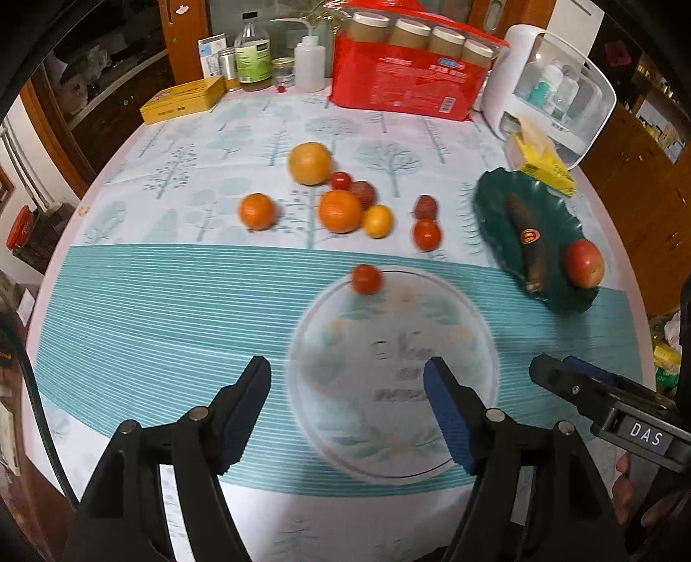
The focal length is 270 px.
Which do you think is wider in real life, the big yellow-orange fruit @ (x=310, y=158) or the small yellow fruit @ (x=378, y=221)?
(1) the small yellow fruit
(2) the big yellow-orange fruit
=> (2)
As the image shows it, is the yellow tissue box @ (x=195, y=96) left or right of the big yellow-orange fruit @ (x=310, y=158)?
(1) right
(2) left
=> (2)
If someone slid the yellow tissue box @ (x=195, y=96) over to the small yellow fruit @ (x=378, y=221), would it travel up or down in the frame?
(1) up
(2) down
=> (2)
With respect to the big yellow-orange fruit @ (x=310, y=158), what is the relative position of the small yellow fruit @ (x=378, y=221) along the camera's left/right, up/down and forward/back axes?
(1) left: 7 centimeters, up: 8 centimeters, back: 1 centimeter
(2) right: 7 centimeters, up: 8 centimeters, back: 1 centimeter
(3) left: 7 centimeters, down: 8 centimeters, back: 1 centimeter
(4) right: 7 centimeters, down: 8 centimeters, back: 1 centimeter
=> (4)
